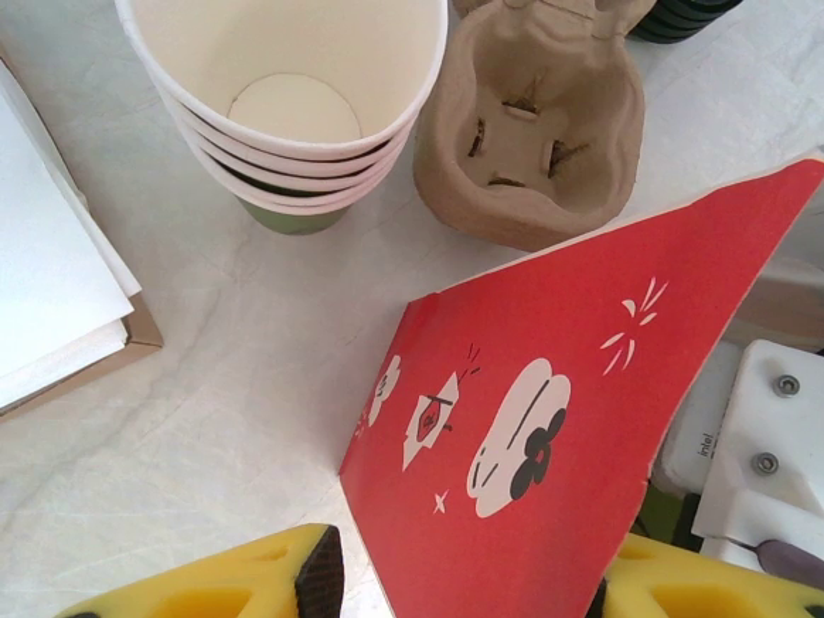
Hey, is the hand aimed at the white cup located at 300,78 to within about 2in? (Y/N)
N
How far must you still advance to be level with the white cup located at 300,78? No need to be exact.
about 0.21m
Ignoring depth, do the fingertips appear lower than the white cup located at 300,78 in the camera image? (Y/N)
Y
